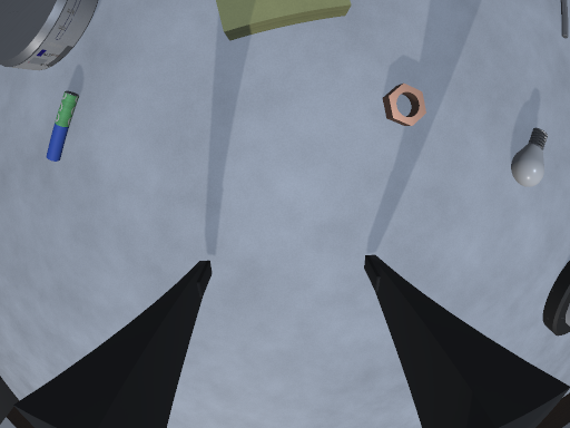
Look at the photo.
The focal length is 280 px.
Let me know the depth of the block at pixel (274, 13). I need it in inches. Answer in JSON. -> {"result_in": 4.2}
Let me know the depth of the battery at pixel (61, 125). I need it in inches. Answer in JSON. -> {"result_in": 5.0}
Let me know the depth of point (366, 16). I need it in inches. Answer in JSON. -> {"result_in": 4.7}
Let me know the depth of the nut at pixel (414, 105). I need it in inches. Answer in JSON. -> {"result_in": 5.1}
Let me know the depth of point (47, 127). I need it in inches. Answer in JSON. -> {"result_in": 5.3}
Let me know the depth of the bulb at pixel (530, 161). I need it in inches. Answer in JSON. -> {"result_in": 4.7}
